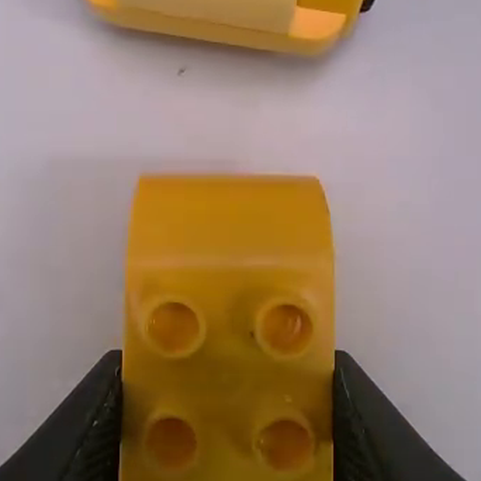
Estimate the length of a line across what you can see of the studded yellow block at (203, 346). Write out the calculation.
Physical size: about 3.2 cm
Opposite edges: (125, 345), (332, 348)
Size in pixels = sqrt((332 - 125)^2 + (348 - 345)^2) = 207 px
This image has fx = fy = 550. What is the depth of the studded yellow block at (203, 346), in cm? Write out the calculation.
Depth = focal length * physical size / size in pixels = 550 * 3.2 / 207 = 8.5 cm
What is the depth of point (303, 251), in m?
0.088
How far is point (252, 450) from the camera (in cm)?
8.3
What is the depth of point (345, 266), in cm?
11.5
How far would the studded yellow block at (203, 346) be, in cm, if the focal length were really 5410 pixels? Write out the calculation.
Depth = focal length * physical size / size in pixels = 5410 * 3.2 / 207 = 83.6 cm
